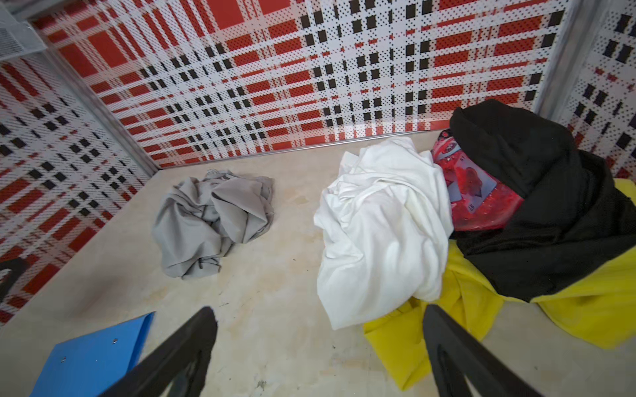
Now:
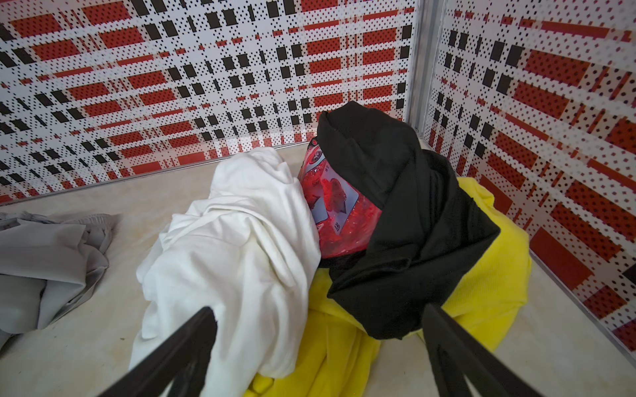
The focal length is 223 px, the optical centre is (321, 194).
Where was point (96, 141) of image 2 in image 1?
[254, 123]
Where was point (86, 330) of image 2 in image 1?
[270, 250]
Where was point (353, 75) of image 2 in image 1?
[479, 67]
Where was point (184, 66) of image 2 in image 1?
[325, 66]
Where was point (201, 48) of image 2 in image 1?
[342, 50]
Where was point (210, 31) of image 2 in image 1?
[352, 36]
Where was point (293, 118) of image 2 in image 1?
[407, 109]
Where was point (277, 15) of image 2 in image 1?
[414, 16]
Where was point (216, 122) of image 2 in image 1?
[339, 111]
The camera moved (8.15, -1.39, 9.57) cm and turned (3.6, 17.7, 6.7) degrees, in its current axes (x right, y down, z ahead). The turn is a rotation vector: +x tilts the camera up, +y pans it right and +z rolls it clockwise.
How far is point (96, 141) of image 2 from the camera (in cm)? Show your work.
Same point in image 1: (254, 123)
Lens distortion: small
Corrected for the turn = (254, 123) rotated by (-3.6, -17.7, -6.7) degrees = (162, 142)
Parallax in x = 162 - 96 = 66 px
Pixels from centre = 162 - 321 = -159 px
Depth = (focal length * move right - pixels from centre * move ahead) / parallax = (223 * 8.15 - (-159) * 9.57) / 66 = (1817.45 - (-1521.63)) / 66 = 3339.08 / 66 = 50.6 cm
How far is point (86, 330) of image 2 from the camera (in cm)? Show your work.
Same point in image 1: (270, 250)
Lens distortion: small, but non-square pixels can throw off triangulation
Estimated depth ≈ 27.1 cm
